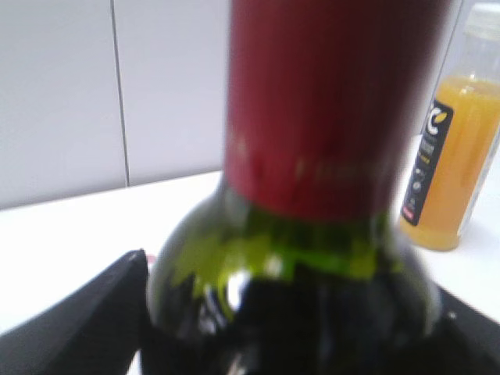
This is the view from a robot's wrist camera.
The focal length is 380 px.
Q: fingertips to the bottle at pixel (458, 144), forward component along the tool axis only? Reply in plain English.
A: To be level with the bottle at pixel (458, 144), the gripper must still advance 0.177 metres.
Q: The bottle at pixel (458, 144), left of the hand or right of it? Reply in plain English.
A: Relative to my fingers, the bottle at pixel (458, 144) is on my right.
